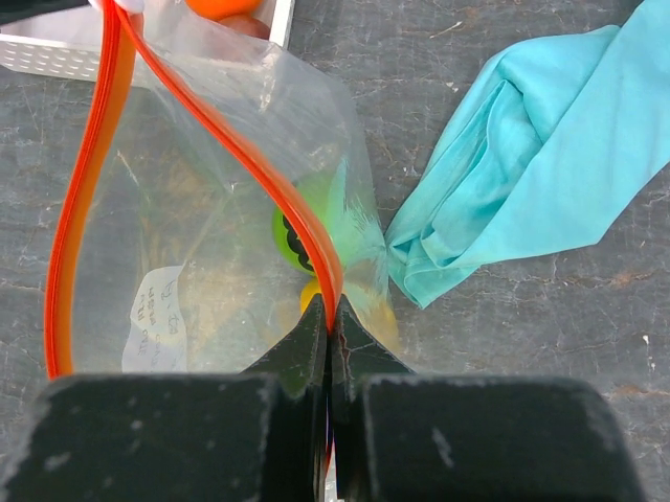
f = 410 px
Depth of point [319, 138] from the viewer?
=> 37.4 centimetres, roughly.
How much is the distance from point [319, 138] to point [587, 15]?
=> They're about 27.8 centimetres apart.
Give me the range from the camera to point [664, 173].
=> Maybe 37.0 centimetres.
